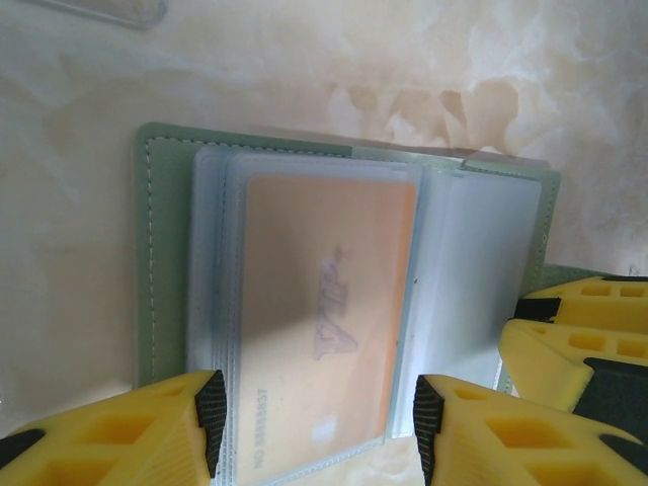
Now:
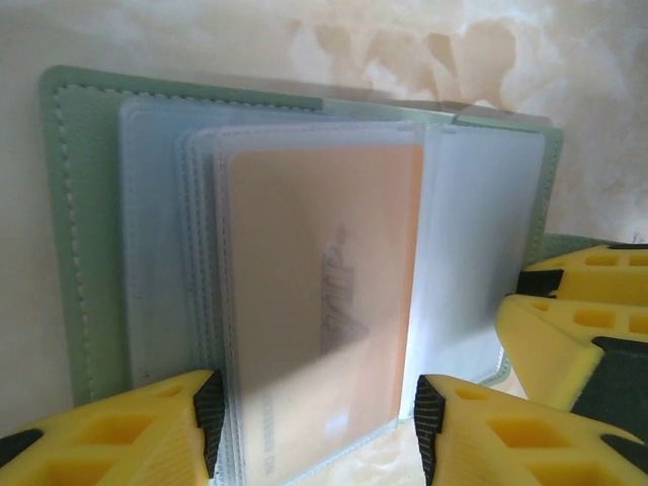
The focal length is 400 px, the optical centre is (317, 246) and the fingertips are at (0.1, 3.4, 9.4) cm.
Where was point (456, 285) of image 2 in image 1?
[463, 308]
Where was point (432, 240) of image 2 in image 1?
[439, 268]
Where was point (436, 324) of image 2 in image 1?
[445, 344]
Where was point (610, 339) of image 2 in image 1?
[599, 360]
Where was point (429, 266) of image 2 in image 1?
[440, 291]
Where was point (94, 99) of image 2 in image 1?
[175, 148]
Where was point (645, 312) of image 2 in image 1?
[632, 337]
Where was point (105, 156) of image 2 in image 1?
[180, 193]
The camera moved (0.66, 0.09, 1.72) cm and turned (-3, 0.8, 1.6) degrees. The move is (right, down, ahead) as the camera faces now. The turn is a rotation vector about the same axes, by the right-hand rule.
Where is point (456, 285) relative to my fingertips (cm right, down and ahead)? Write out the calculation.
Match in image 1: (463, 308)
Lens distortion: small
Corrected for the turn = (463, 308) rotated by (3, -0.8, -1.6) degrees = (457, 282)
Disparity in y = 282 − 285 = -3 px, too small to triangulate
Depth by eye ≈ 13.1 cm
Right of the camera = (x − centre x) × depth ÷ focal length = (456 − 317) × 13.1 ÷ 400 = 4.6 cm
Down from the camera = (y − centre y) × depth ÷ focal length = (285 − 246) × 13.1 ÷ 400 = 1.3 cm
Offset = (right, down, depth) − fingertips = (4.6, 1.3, 13.1) − (0.1, 3.4, 9.4) = (4.5, -2.1, 3.7) cm
Would closing now pinch that exact spot? no
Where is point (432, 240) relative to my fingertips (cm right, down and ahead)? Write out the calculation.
Match in image 1: (439, 268)
Lens distortion: small
Corrected for the turn = (439, 268) rotated by (3, -0.8, -1.6) degrees = (433, 244)
Disparity in y = 244 − 240 = 4 px, too small to triangulate
Depth by eye ≈ 11.9 cm
Right of the camera = (x − centre x) × depth ÷ focal length = (432 − 317) × 11.9 ÷ 400 = 3.4 cm
Down from the camera = (y − centre y) × depth ÷ focal length = (240 − 246) × 11.9 ÷ 400 = -0.2 cm
Offset = (right, down, depth) − fingertips = (3.4, -0.2, 11.9) − (0.1, 3.4, 9.4) = (3.3, -3.6, 2.5) cm
Would closing now pinch that exact spot? no
